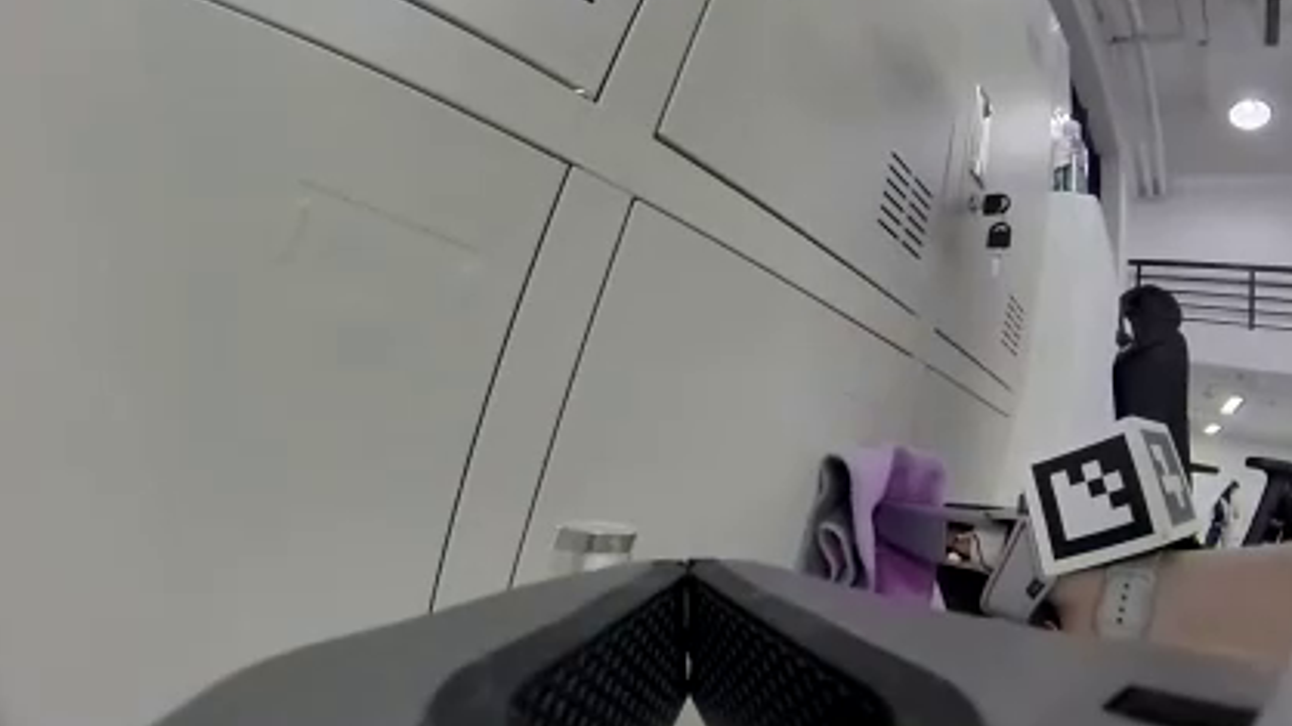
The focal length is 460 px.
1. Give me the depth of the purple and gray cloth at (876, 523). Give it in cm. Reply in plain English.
Looks like 30.0 cm.
